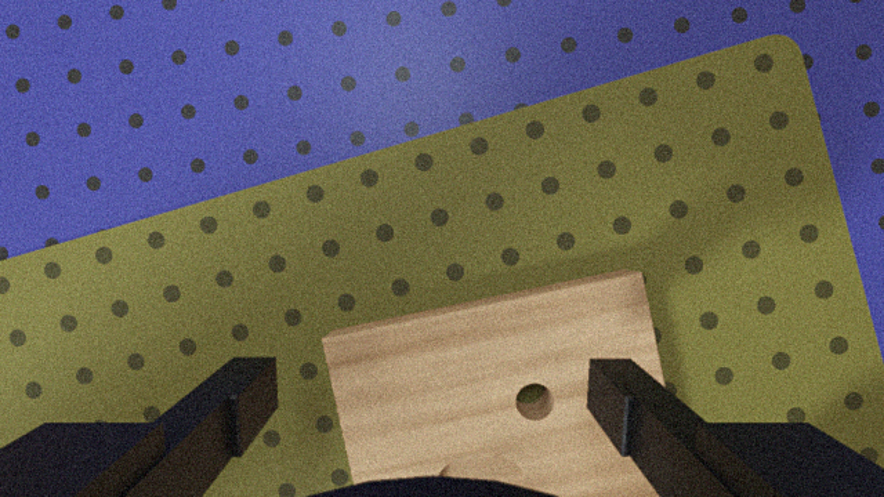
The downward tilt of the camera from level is 88 deg.
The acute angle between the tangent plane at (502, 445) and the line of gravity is 90 deg.
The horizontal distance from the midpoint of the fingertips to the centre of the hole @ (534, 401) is 3.6 cm.
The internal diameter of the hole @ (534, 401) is 1.3 cm.
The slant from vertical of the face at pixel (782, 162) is 90 deg.
